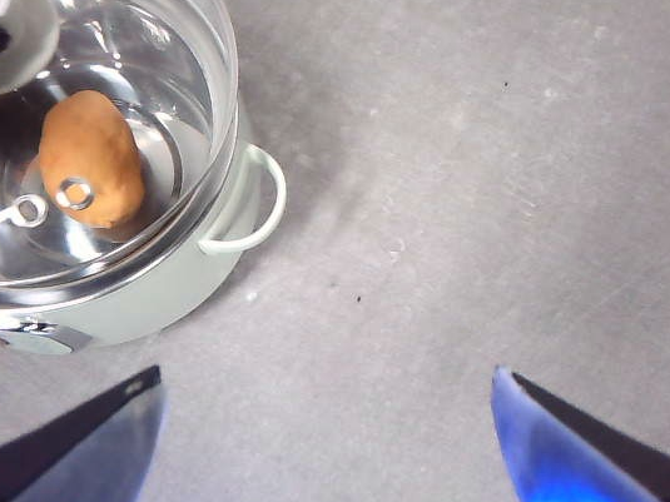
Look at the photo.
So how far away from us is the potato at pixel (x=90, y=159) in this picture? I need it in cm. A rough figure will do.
36 centimeters.

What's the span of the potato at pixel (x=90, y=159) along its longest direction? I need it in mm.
Best guess, 89 millimeters.

